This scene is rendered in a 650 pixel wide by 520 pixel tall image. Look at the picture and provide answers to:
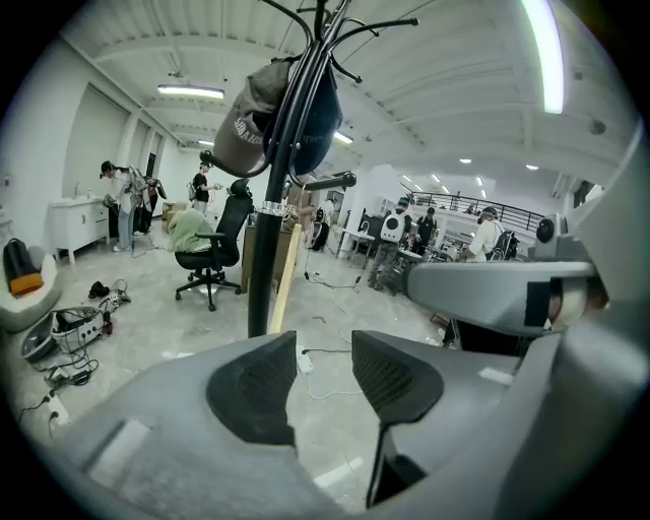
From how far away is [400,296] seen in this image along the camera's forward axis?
106.27 inches

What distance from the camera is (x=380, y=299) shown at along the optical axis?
7.770ft

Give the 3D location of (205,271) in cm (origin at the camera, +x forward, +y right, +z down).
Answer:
(149.8, -136.6, 14.8)

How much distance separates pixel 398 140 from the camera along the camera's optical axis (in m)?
2.43

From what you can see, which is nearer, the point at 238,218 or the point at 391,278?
the point at 238,218

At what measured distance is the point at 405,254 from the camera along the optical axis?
2723mm

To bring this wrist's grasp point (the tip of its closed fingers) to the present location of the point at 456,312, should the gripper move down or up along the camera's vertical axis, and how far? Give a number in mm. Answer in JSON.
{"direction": "up", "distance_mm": 26}

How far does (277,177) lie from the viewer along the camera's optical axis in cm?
25.5

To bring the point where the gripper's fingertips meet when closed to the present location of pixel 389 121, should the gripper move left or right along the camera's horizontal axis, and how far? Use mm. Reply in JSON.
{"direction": "right", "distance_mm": 1056}

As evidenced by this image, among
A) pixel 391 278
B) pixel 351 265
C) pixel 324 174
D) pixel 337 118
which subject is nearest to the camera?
pixel 337 118

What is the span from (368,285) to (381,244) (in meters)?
0.84

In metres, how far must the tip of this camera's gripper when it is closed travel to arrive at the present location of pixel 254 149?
0.36

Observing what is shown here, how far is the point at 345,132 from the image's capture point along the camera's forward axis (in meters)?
2.76

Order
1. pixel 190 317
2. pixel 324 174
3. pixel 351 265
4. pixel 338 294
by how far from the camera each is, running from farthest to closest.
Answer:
pixel 324 174
pixel 351 265
pixel 338 294
pixel 190 317

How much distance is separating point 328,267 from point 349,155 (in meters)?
3.29

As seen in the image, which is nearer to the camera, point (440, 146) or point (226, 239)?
point (226, 239)

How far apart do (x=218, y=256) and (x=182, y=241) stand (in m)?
0.40

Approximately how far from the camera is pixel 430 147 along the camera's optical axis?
2.35 metres

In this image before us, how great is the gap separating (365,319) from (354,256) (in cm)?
231.4

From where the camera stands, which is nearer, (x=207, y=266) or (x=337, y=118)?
(x=337, y=118)

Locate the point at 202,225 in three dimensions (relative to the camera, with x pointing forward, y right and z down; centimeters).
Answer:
(128.1, -122.3, -32.9)

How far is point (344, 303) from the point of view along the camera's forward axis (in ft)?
6.59

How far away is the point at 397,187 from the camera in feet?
13.37

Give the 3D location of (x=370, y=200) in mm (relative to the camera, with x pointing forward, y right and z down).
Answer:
(4053, 1261, -1633)

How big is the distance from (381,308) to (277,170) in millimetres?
2242

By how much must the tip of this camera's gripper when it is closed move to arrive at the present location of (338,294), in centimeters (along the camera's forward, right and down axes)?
(209.3, 19.1, 46.2)

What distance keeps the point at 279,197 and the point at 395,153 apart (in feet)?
12.99
